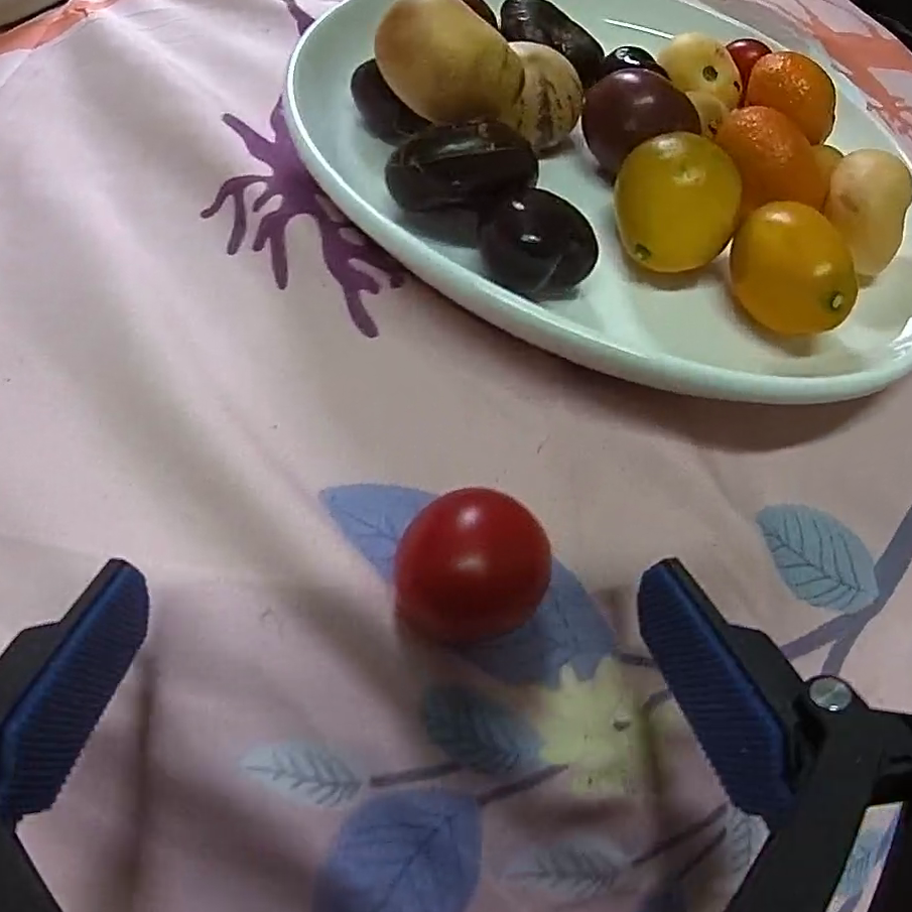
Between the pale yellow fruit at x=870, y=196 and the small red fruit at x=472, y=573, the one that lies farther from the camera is the pale yellow fruit.
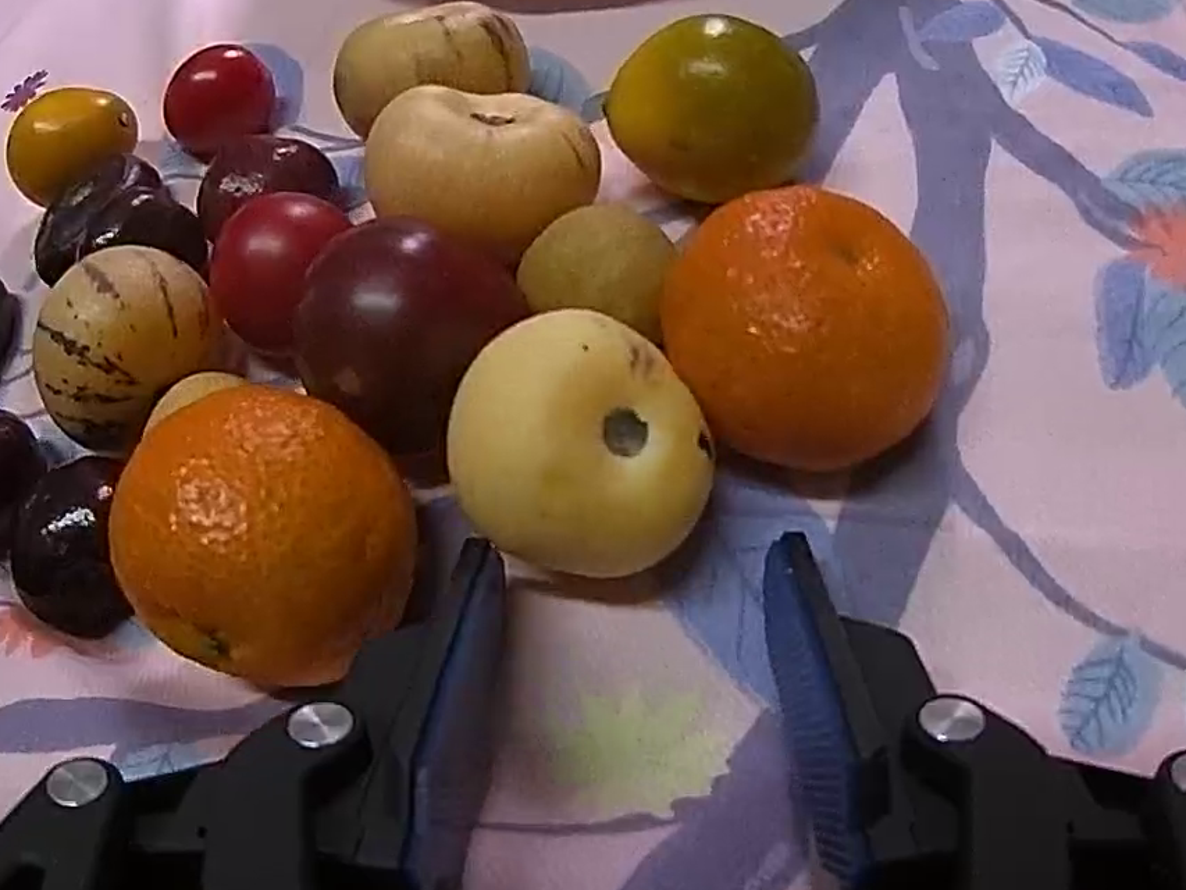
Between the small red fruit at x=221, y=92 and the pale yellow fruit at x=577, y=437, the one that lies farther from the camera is the small red fruit.
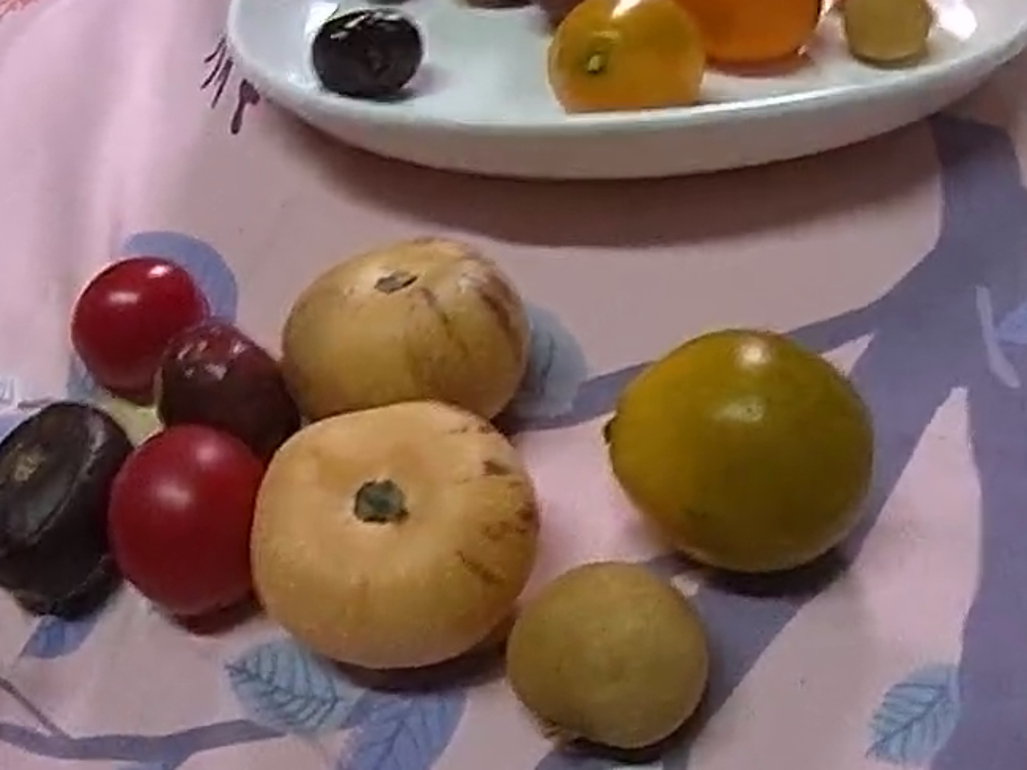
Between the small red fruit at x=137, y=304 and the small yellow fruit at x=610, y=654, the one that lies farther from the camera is the small red fruit.
